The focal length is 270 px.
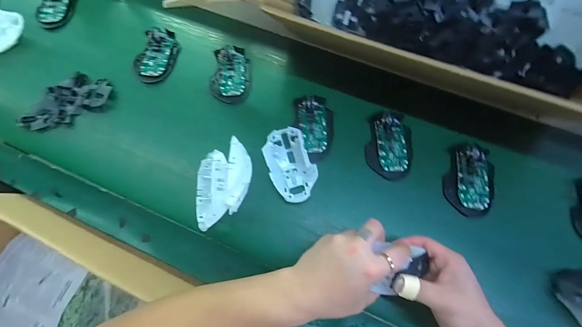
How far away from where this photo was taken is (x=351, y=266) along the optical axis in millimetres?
276

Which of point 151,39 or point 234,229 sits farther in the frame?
point 151,39

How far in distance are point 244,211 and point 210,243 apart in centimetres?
6.7

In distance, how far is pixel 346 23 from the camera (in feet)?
1.678

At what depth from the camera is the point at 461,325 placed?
28.3 centimetres

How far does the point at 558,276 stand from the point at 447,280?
0.200 meters

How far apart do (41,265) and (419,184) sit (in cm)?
64.6

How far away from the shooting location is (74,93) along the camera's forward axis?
470mm

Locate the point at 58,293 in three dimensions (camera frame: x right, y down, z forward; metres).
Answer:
(-0.384, 0.215, 0.440)

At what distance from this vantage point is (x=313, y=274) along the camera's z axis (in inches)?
11.23

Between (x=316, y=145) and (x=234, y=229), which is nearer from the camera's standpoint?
(x=234, y=229)

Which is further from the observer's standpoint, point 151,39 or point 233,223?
point 151,39

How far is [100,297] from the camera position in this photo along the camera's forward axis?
17.40 inches

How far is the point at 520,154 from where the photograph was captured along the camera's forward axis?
1.557 ft

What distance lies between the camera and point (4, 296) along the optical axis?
1.440 ft

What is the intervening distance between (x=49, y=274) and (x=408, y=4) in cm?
75.4

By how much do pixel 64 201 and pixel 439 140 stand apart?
0.609m

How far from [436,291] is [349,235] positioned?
0.111 metres

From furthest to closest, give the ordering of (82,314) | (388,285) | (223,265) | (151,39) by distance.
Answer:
1. (151,39)
2. (82,314)
3. (223,265)
4. (388,285)

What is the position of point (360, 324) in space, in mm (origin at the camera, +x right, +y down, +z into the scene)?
(94, 217, 359)

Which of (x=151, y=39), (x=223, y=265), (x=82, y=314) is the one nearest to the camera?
(x=223, y=265)

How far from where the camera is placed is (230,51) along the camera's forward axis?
49.2cm

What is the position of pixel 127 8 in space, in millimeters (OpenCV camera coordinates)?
(-333, -317, 543)
